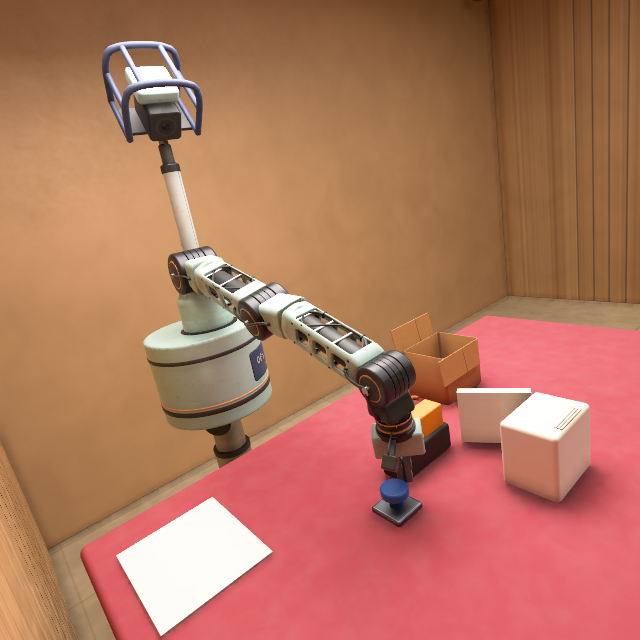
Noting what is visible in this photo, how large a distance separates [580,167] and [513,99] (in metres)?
0.919

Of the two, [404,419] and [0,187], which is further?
[0,187]

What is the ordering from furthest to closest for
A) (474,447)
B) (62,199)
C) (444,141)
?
(444,141) → (62,199) → (474,447)

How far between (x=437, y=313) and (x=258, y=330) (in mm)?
3394

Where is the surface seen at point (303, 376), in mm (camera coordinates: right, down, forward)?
(-119, 406, 3187)

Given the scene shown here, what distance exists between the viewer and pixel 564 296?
445.1 cm

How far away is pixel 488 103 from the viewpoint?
4.310 meters

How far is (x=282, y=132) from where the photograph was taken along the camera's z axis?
286.7cm

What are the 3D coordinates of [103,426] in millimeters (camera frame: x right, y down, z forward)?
(-1149, 565, 2352)

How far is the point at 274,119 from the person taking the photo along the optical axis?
282.0 centimetres

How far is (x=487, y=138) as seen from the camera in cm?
436.1

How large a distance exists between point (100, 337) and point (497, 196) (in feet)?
13.104

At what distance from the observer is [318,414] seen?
1.206m

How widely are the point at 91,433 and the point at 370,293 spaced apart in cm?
216.6

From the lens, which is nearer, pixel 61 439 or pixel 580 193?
pixel 61 439

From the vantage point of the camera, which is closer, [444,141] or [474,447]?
[474,447]

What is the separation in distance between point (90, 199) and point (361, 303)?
6.574ft

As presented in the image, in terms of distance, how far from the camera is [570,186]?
4096 mm

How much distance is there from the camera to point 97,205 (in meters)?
2.226

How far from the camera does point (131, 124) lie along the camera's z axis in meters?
1.304

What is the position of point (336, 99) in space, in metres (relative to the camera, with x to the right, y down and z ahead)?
(0.116, -1.552, 3.120)

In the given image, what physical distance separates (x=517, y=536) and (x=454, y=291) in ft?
12.309

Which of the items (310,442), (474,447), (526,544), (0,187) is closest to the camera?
(526,544)
